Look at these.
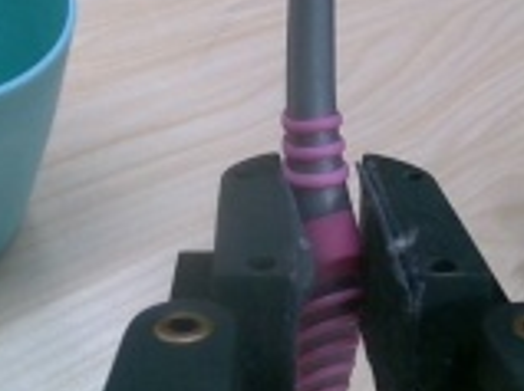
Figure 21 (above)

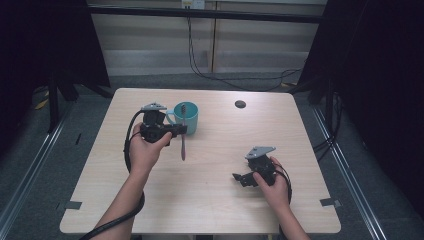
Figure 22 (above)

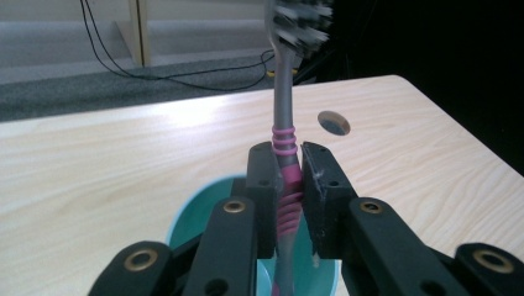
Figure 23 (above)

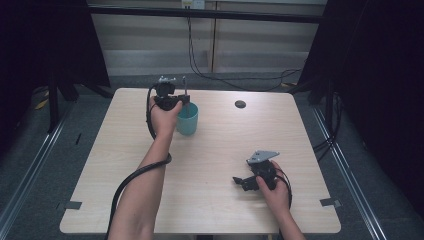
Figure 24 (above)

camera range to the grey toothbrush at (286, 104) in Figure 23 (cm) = 9.5
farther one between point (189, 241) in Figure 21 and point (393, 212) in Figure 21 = point (189, 241) in Figure 21
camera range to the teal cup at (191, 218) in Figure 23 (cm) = 14.6
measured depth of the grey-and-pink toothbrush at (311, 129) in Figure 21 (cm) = 9.6
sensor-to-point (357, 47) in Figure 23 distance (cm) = 128.8
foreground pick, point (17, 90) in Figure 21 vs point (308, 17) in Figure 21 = point (308, 17) in Figure 21
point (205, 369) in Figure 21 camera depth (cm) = 6.6
